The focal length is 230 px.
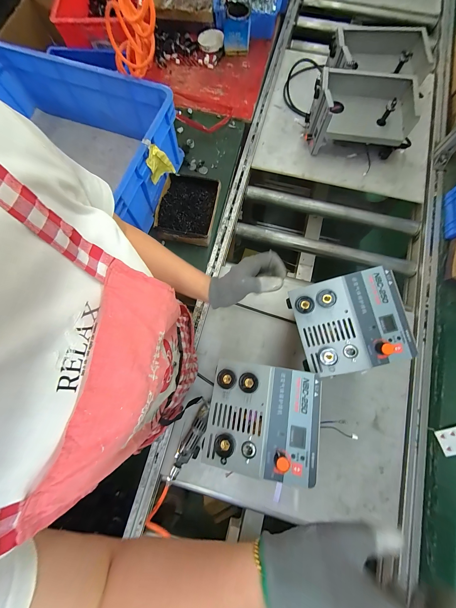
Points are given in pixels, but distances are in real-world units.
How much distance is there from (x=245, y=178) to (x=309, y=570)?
2.899 ft

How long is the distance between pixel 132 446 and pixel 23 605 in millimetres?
133

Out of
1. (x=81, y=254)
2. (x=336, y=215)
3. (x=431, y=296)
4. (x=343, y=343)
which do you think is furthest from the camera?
(x=336, y=215)

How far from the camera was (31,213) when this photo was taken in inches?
7.00

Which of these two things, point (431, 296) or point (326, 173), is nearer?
point (431, 296)

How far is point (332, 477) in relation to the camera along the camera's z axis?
0.550 metres

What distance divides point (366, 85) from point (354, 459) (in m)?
1.086

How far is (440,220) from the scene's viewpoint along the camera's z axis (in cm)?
74.4

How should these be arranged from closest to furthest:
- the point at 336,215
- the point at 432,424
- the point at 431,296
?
the point at 432,424 → the point at 431,296 → the point at 336,215

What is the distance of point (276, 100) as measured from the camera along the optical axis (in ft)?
2.870

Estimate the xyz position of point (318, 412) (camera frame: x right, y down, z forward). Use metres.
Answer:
(0.137, 0.165, 0.349)

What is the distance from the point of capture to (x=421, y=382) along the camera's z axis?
63.0cm

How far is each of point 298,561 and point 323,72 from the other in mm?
1067

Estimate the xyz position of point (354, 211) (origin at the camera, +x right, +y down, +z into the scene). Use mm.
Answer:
(425, -310, 769)

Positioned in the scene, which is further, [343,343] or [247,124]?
[247,124]

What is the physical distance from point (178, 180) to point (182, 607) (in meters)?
0.859

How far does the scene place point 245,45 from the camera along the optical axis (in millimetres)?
865

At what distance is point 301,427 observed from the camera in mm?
342

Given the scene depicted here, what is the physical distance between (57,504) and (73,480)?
0.019 metres

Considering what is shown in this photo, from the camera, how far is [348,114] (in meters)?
0.744

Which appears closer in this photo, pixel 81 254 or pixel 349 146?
pixel 81 254

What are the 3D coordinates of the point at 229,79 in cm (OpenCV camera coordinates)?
(0.7, -85.8, 87.7)

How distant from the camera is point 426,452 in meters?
0.585
